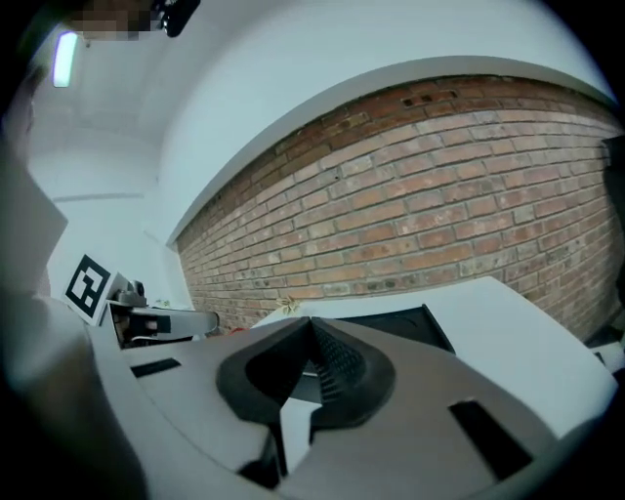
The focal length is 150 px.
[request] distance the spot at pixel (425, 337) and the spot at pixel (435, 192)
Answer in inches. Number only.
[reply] 15.9
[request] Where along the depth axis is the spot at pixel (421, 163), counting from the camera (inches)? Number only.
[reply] 14.1
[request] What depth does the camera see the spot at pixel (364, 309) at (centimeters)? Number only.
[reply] 42.0
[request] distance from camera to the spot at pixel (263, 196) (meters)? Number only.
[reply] 0.650
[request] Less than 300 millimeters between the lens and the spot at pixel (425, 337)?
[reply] yes
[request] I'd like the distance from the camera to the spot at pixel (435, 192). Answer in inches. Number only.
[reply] 13.9
